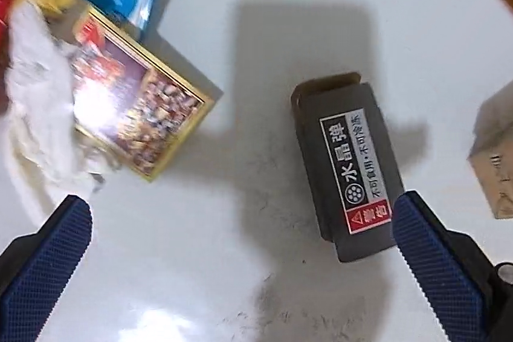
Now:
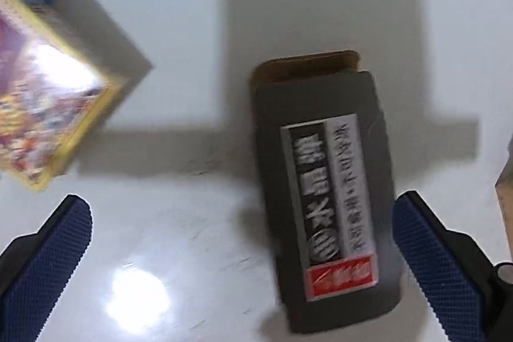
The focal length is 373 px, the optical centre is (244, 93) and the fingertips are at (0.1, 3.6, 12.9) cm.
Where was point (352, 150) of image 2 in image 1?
[363, 132]
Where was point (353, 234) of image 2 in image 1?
[372, 185]
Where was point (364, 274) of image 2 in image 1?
[383, 213]
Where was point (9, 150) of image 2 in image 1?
[129, 151]
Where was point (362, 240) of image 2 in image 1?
[378, 190]
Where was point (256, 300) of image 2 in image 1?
[310, 251]
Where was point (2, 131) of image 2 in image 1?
[126, 136]
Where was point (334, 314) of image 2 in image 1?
[368, 244]
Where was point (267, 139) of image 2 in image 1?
[310, 129]
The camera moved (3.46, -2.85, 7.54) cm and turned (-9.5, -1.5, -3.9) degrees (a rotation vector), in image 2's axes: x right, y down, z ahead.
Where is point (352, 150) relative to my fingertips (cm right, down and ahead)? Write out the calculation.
In image 1: (363, 132)
Lens distortion: small
Without the rotation = (363, 132) rotated by (9.5, 1.5, 3.9) degrees = (372, 78)
Parallax in y = 78 - 150 = -72 px
Pixels from centre = 78 - 93 = -15 px
Depth = (focal length * move down - pixels from centre * move ahead) / parallax = (373 * (-2.85) - (-15) * 7.54) / (-72) = (-1063.05 - (-113.1)) / (-72) = -949.95 / (-72) = 13.2 cm
Right of the camera ≈ 4.0 cm
Down from the camera ≈ 2.1 cm
From the fingertips = (right, down, depth) - fingertips = (4.0, 2.1, 13.2) - (0.1, 3.6, 12.9) = (3.9, -1.5, 0.3) cm
Would the fingertips close on that exact spot? maybe
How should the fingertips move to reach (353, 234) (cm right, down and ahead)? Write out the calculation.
In image 1: (372, 185)
Lens distortion: noticeable, but triangulation still works here
Without the rotation = (372, 185) rotated by (9.5, 1.5, 3.9) degrees = (375, 131)
Parallax in y = 131 - 234 = -103 px
Pixels from centre = 131 - 93 = 38 px
Depth = (focal length * move down - pixels from centre * move ahead) / parallax = (373 * (-2.85) - 38 * 7.54) / (-103) = (-1063.05 - 286.52) / (-103) = -1349.57 / (-103) = 13.1 cm
Right of the camera ≈ 4.2 cm
Down from the camera ≈ 5.4 cm
From the fingertips = (right, down, depth) - fingertips = (4.2, 5.4, 13.1) - (0.1, 3.6, 12.9) = (4.1, 1.8, 0.2) cm
Would the fingertips close on that exact spot? maybe
